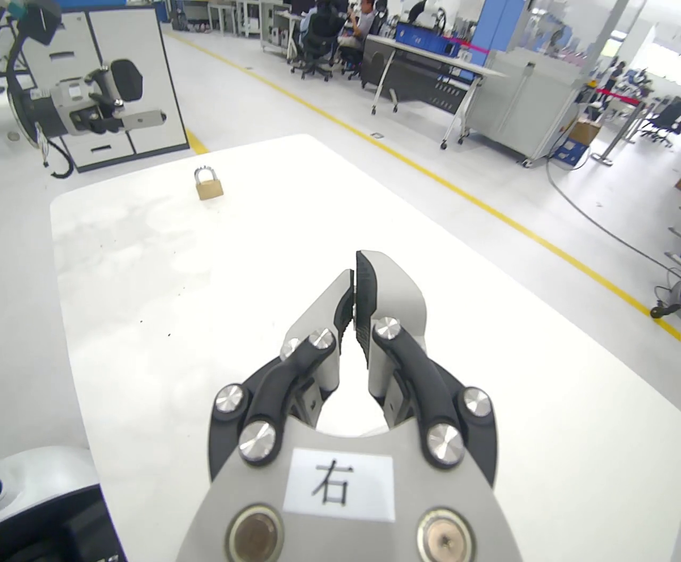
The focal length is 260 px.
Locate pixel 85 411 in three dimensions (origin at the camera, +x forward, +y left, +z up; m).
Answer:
(0.244, 0.277, -0.155)

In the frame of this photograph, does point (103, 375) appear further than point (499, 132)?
No

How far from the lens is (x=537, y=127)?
7.845 ft

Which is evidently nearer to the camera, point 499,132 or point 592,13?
point 592,13

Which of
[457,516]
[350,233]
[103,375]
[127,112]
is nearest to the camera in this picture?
[457,516]

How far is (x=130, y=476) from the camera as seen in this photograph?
0.707 ft

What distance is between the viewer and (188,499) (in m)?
0.211

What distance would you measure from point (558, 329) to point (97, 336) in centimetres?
64.1

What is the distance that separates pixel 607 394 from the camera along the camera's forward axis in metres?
0.309

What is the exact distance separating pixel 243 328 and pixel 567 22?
3.348m

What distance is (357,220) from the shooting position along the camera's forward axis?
49.3 centimetres

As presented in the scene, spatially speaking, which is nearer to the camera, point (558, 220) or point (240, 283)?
point (240, 283)

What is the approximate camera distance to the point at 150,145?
1.651 m

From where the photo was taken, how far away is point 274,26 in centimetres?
388.8

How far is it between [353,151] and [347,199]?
1.948 metres

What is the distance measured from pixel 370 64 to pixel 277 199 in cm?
366.5

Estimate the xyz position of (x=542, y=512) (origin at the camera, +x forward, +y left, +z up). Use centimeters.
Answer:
(22.5, -19.7, -24.4)

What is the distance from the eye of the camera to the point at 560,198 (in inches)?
84.53

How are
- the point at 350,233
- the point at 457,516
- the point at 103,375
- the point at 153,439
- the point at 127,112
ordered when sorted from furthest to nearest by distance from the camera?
the point at 350,233, the point at 127,112, the point at 103,375, the point at 153,439, the point at 457,516

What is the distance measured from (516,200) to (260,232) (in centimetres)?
226.5

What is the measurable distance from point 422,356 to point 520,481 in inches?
11.78

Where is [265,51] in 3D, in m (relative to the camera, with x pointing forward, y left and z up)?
(4.391, 1.422, 3.897)

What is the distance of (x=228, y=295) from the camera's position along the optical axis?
13.98 inches
